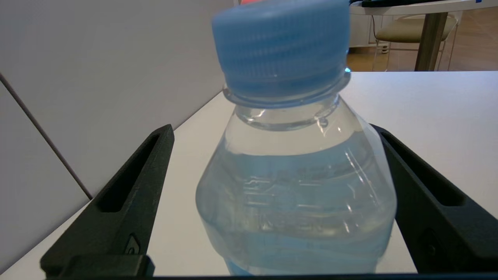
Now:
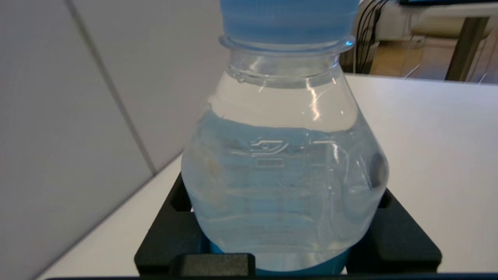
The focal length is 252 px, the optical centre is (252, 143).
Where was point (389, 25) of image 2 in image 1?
[356, 32]
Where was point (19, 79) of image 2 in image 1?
out of view
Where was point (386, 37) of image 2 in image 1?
[354, 45]
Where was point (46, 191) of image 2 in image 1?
out of view
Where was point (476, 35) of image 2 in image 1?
[437, 35]
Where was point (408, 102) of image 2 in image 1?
[383, 94]
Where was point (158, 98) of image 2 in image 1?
[84, 102]
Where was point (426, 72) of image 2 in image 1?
hidden
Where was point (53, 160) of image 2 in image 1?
out of view
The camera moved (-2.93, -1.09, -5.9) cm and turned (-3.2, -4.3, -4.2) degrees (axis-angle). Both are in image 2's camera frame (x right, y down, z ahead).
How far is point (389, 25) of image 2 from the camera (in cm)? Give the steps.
Match in image 1: (356, 32)
Lens distortion: small
Corrected for the turn = (356, 32) rotated by (3.2, 4.3, 4.2) degrees = (391, 20)
Shift in y = 20 - 25 = -5 px, too small to triangulate
Depth by eye ≈ 228.3 cm
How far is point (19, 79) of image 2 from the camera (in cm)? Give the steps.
Match in image 1: out of view, so can't triangulate
Depth by eye ≈ 21.2 cm
